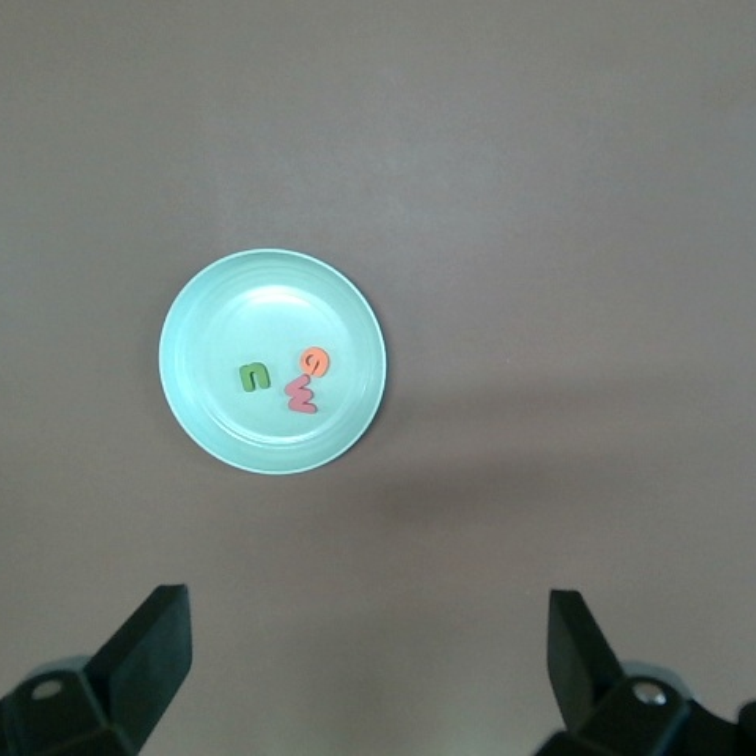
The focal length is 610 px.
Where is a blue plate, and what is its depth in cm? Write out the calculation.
Pixel: (273, 353)
Edges: (159, 361), (385, 361)
Span in the image = 385 - 159 = 226 px
Physical span ≈ 19.7 cm
Distance from the camera = focal length · physical span / span in the image = 610 · 19.7 / 226 = 53.2 cm
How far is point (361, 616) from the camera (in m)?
0.590
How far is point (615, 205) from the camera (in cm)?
53.1
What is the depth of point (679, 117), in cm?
51.9
